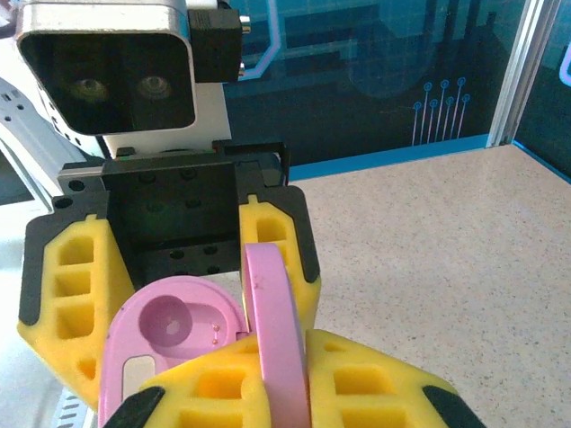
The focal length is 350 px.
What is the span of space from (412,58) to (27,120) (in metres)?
0.661

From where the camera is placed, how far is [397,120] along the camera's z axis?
0.784 meters

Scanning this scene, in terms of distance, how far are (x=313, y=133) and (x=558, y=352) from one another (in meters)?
0.564

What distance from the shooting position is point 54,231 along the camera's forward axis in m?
0.118

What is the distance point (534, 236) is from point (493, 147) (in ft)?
0.952

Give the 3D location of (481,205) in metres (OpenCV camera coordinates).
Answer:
(0.350, -0.015, 0.623)

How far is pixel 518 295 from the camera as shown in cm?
47.2

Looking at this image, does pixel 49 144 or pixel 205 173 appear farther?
pixel 49 144

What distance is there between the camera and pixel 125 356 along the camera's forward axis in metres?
0.095

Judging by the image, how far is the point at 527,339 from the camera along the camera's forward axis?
422 mm

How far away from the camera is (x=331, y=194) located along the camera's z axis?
2.277 feet

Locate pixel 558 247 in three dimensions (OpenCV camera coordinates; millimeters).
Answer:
(416, 51, 529)

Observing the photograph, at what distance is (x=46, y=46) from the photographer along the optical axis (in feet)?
0.284

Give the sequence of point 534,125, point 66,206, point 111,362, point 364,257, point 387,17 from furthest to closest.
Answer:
point 534,125, point 387,17, point 364,257, point 66,206, point 111,362

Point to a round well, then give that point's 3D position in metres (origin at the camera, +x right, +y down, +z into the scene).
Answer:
(168,322), at (-0.036, 0.033, 0.107)

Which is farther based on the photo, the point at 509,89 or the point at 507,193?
the point at 509,89

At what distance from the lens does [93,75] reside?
9.6cm

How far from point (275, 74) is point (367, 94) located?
19.9 cm
